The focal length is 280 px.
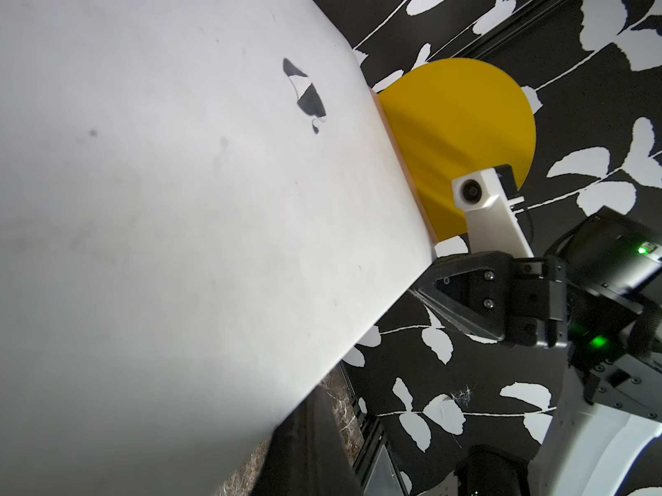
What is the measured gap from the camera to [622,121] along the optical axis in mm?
541

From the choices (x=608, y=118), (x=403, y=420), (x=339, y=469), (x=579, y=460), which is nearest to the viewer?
(x=339, y=469)

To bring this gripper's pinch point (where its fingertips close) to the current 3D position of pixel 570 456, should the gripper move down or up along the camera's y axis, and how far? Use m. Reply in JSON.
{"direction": "down", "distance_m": 0.143}

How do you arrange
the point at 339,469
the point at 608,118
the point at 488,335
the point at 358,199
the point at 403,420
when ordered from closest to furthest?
the point at 339,469, the point at 358,199, the point at 488,335, the point at 608,118, the point at 403,420

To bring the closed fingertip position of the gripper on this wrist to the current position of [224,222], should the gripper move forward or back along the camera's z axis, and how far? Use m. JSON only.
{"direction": "back", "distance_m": 0.031}

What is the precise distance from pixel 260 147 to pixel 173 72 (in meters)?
0.030

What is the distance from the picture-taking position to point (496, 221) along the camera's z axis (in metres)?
0.248

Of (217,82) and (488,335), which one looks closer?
(217,82)

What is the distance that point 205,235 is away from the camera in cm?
5.9

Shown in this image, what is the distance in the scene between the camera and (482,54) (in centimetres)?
60.0

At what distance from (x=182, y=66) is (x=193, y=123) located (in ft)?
0.058

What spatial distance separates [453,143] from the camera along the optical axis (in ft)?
1.084

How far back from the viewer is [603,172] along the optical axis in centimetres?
56.4

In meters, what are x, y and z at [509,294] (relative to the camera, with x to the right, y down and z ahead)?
(0.131, 0.032, 0.222)

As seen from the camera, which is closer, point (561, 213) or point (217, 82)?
point (217, 82)

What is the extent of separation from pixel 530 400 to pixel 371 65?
75.4 cm

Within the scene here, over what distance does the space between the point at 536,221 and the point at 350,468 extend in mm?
704

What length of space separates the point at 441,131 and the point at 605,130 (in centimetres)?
43.8

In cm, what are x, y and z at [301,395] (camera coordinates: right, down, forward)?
(-0.9, 3.7, 7.5)

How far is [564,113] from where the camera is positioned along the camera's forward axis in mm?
572

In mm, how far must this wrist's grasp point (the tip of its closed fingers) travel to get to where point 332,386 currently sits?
719

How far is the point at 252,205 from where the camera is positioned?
7.5 cm

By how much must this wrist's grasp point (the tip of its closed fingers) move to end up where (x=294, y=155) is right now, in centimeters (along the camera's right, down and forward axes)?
(-0.5, -8.2, 0.9)

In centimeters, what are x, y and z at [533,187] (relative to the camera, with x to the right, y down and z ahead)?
(41.1, -11.8, 61.2)

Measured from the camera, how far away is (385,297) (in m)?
0.137

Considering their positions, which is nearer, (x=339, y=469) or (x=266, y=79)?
(x=339, y=469)

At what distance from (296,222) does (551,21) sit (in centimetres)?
74.7
